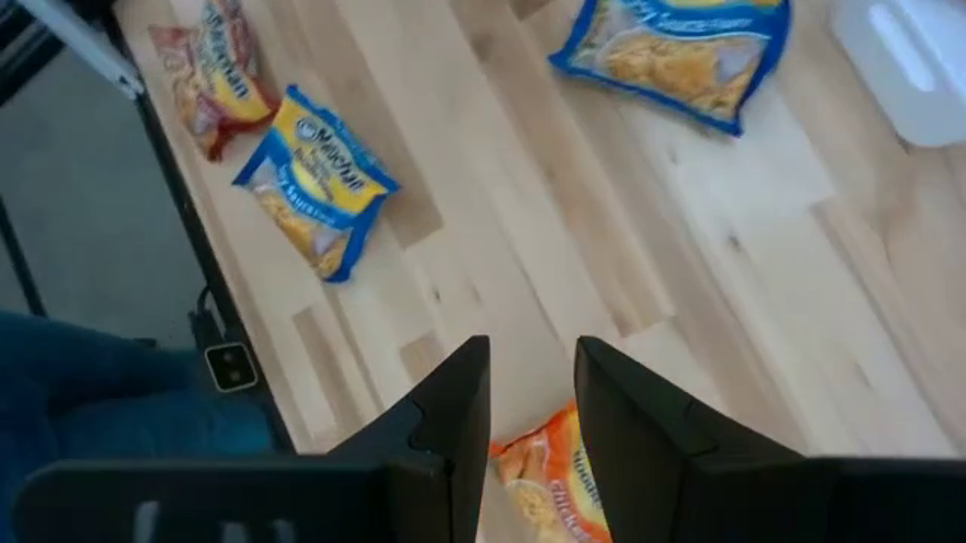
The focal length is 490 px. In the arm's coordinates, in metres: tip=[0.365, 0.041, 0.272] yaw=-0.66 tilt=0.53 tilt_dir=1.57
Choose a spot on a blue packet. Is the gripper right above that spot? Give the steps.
Blue packet: pixel (320, 183)
Going straight down, the gripper lands at: (629, 318)
Error right in the picture ~ -0.237 m
Error up in the picture ~ 0.110 m
Picture right, in the arm's axes = (cos(yaw), sin(yaw)) = (cos(-0.66), sin(-0.66)) = (0.790, -0.613)
Picture up, in the arm's axes = (-sin(yaw), cos(yaw)) = (0.613, 0.790)
Move = error right * picture right + error up * picture up = -0.237 * (0.790, -0.613) + 0.110 * (0.613, 0.790) = (-0.120, 0.232) m
Target = tip + move = (0.365, 0.041) + (-0.120, 0.232) = (0.245, 0.273) m
Distance to move = sqrt((-0.120)**2 + 0.232**2) = 0.261 m
Lined up (within 0.02 m)? 0.261 >= 0.02, so no
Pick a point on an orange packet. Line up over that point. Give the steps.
Orange packet: pixel (227, 104)
Going straight down, the gripper lands at: (629, 318)
Error right in the picture ~ -0.334 m
Error up in the picture ~ 0.185 m
Picture right, in the arm's axes = (cos(yaw), sin(yaw)) = (cos(-0.66), sin(-0.66)) = (0.790, -0.613)
Picture up, in the arm's axes = (-sin(yaw), cos(yaw)) = (0.613, 0.790)
Move = error right * picture right + error up * picture up = -0.334 * (0.790, -0.613) + 0.185 * (0.613, 0.790) = (-0.150, 0.351) m
Target = tip + move = (0.365, 0.041) + (-0.150, 0.351) = (0.215, 0.392) m
Distance to move = sqrt((-0.150)**2 + 0.351**2) = 0.382 m
Lined up before moving (within 0.02 m)? 0.382 >= 0.02, so no
